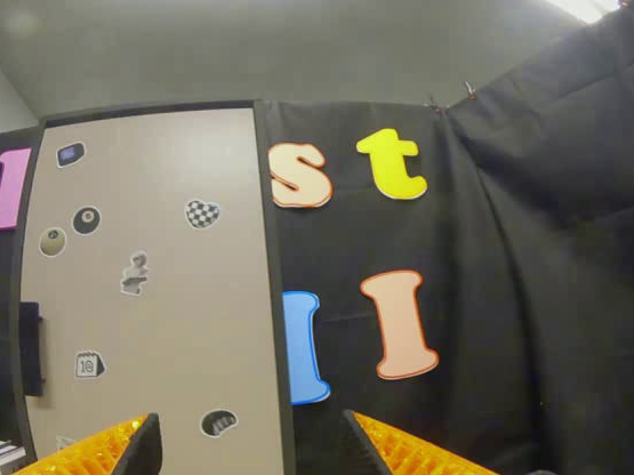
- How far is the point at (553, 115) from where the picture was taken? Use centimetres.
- The distance between the lens and the point at (553, 115) is 97.7 centimeters.
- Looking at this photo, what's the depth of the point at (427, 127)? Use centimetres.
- The camera depth at the point at (427, 127) is 133.2 centimeters.
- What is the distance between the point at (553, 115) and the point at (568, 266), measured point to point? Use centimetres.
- In the real scene, the point at (553, 115) and the point at (568, 266) are separated by 54.1 centimeters, point to point.
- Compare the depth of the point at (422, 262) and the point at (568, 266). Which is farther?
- Of the point at (422, 262) and the point at (568, 266), the one sitting further away is the point at (422, 262).
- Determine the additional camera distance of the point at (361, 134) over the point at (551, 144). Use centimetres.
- Subtracting the depth of the point at (551, 144) from that of the point at (361, 134) gives 31.6 centimeters.
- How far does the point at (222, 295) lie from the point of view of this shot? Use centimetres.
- The picture puts the point at (222, 295) at a depth of 51.0 centimeters.
